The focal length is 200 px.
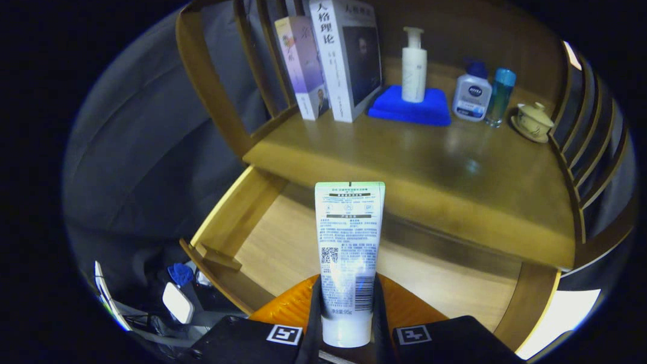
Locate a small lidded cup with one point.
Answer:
(533, 121)

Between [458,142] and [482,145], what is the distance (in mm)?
43

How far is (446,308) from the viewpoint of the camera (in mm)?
179

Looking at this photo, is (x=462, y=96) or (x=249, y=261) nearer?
(x=462, y=96)

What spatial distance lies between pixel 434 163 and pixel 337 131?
0.160 metres

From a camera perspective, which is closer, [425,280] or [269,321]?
[269,321]

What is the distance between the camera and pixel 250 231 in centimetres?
34.9

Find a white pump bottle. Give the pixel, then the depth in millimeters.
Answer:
[413,67], 251 millimeters

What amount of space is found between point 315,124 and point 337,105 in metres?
0.059

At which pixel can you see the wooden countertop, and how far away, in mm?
(419, 166), 221 mm

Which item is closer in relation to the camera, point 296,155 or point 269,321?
point 269,321

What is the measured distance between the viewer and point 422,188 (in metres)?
0.200

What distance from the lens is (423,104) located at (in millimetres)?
290

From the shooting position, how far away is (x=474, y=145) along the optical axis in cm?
22.5

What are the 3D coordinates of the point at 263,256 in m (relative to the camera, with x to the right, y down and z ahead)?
(-0.109, 0.145, 0.313)

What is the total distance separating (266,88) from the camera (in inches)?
11.75

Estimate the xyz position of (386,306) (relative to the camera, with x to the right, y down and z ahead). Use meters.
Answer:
(0.030, 0.073, 0.078)

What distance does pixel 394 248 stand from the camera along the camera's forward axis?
0.869 ft

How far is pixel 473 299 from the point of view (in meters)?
0.171

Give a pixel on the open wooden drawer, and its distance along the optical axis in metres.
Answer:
(275, 239), 0.329 metres

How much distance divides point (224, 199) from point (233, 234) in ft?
0.252
